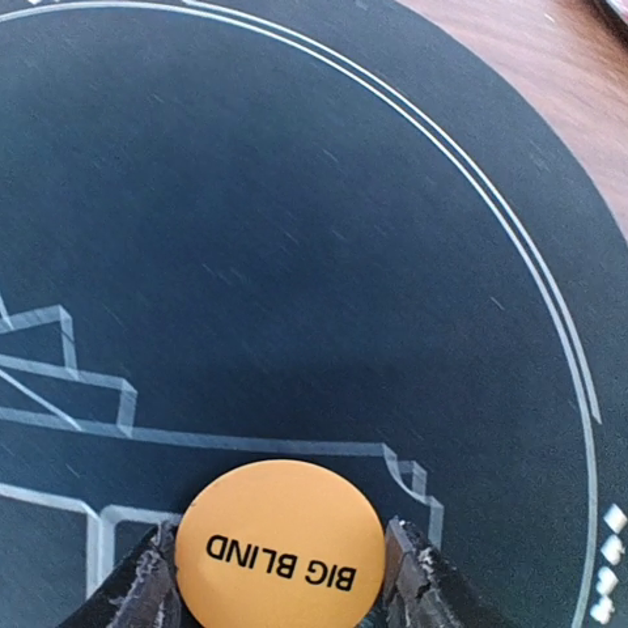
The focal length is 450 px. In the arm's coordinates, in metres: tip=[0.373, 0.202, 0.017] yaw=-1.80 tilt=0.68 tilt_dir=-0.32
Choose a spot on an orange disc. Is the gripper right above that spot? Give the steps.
Orange disc: pixel (281, 542)
Where the gripper would land: (283, 548)
Offset right in the image: about -0.001 m
Offset up in the image: about 0.003 m
Image right, in the arm's axes = (cos(yaw), sin(yaw)) = (cos(-1.80), sin(-1.80)) = (-0.227, -0.974)
Image up, in the arm's axes = (-sin(yaw), cos(yaw)) = (0.974, -0.227)
Move = offset right * image right + offset up * image up = -0.001 * (-0.227, -0.974) + 0.003 * (0.974, -0.227) = (0.003, 0.000) m
New position = tip + move = (0.373, 0.202) + (0.003, 0.000) = (0.376, 0.202) m
Distance to move = sqrt(0.003^2 + 0.000^2) = 0.003 m
Lined up (within 0.02 m)? 0.003 < 0.02, so yes
